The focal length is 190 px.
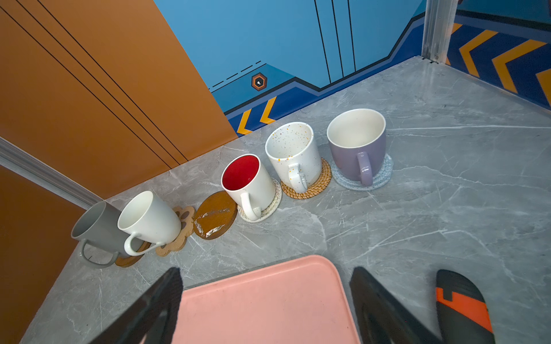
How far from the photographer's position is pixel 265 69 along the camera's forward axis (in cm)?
52.1

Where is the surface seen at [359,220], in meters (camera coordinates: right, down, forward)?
(0.144, 0.081, 0.307)

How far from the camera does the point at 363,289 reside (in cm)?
8.2

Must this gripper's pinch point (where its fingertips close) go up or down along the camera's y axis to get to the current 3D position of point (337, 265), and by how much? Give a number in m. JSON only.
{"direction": "down", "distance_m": 0.085}

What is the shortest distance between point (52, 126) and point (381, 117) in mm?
834

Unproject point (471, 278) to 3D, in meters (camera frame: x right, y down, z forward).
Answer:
(0.228, 0.119, 0.218)

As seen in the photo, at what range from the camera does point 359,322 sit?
86 millimetres

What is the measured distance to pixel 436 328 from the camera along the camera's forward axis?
20.6cm

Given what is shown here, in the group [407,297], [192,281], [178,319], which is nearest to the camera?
[407,297]

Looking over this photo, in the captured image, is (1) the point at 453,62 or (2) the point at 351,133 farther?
(1) the point at 453,62

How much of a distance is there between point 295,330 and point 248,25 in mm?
556

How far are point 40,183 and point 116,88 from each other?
433 mm

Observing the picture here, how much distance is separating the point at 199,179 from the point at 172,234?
17.2 centimetres

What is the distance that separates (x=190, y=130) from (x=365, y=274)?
2.037 ft

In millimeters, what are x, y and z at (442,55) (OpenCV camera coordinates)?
(458, -272, 507)

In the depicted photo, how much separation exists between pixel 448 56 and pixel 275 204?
57.5 centimetres

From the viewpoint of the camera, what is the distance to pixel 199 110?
57.3 cm

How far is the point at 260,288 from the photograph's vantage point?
0.300 meters

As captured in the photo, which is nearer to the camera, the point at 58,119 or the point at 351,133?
the point at 351,133

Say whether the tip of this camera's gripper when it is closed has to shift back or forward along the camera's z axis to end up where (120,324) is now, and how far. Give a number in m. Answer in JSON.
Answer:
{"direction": "back", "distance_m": 0.032}

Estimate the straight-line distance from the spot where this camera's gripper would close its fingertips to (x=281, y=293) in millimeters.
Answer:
228

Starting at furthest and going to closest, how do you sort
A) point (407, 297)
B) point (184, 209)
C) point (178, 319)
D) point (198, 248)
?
point (184, 209), point (198, 248), point (178, 319), point (407, 297)

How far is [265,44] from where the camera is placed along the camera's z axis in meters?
0.484

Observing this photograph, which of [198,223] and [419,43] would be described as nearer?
[198,223]

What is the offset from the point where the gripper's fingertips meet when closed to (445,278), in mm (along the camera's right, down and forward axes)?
(195, 65, 117)

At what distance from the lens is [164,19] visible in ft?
1.410

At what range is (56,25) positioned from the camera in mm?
417
